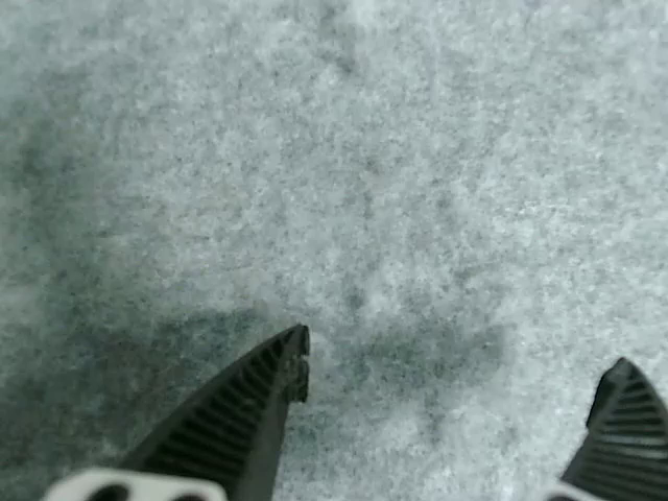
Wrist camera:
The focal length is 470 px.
> Determine whether the spot at (127, 200) is positioned at a distance of less than 10 centimeters from the camera.
no
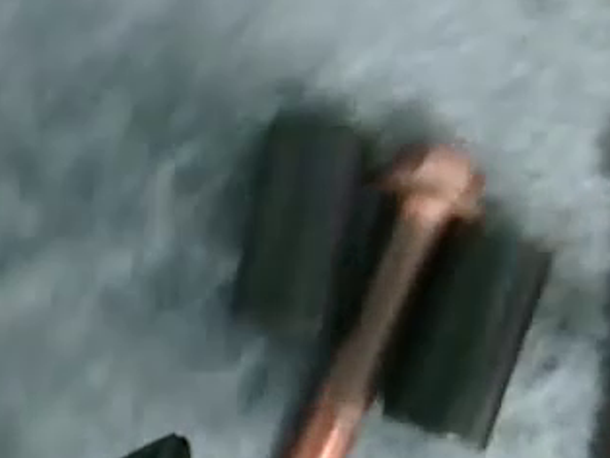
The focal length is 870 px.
> Determine whether the spot at (581, 142) is positioned at a distance of less than 40 centimeters from the camera.
yes
